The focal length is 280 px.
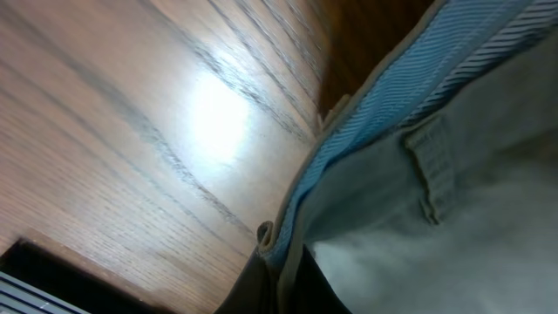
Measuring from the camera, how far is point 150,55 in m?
0.109

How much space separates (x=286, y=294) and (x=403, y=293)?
140 millimetres

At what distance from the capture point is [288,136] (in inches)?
4.88

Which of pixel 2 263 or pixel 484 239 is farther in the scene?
pixel 2 263

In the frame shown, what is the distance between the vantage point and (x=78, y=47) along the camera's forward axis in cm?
11.0

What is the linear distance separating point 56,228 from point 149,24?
15.2 cm

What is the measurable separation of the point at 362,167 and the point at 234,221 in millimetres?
76

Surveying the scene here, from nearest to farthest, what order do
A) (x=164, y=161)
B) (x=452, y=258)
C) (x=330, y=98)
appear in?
(x=330, y=98) → (x=164, y=161) → (x=452, y=258)

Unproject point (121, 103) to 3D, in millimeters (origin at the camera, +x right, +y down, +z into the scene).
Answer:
(-69, -23, 122)

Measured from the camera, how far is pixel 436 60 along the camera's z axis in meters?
0.098

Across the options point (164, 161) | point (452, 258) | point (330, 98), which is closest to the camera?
point (330, 98)

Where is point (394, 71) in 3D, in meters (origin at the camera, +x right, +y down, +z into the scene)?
(0.039, -0.030, 0.098)

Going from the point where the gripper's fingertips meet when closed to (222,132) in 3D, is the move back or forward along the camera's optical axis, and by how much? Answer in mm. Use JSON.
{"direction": "forward", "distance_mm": 30}

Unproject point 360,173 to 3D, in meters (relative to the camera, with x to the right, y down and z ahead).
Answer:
(0.035, 0.007, 0.125)

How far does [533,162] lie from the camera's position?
0.124 meters

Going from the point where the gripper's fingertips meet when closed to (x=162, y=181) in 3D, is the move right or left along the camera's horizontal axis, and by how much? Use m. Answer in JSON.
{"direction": "left", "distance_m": 0.060}

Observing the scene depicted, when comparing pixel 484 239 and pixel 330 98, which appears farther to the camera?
pixel 484 239

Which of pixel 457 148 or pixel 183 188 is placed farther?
pixel 183 188

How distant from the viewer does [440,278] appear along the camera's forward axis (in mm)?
168

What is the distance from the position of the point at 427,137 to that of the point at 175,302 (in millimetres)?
211

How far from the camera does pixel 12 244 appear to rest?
0.192 m

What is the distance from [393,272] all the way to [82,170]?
182mm

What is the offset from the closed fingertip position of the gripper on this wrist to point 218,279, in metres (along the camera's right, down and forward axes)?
(-0.042, 0.050, 0.098)

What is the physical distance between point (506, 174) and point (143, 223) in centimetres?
19.1

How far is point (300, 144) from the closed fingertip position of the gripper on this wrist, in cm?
5.1

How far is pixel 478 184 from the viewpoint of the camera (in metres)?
0.131

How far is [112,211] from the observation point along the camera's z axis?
163 mm
